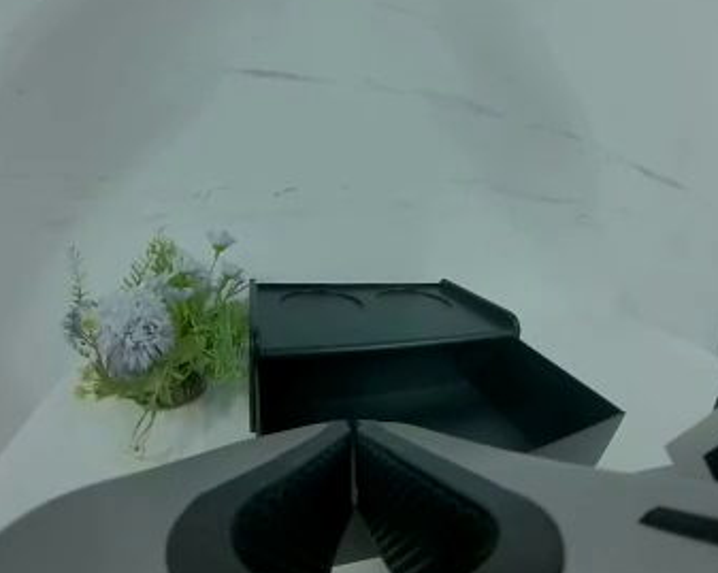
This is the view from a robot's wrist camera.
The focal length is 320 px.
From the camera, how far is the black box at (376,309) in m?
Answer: Roughly 0.305 m
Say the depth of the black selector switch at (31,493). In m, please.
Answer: I don't see a black selector switch.
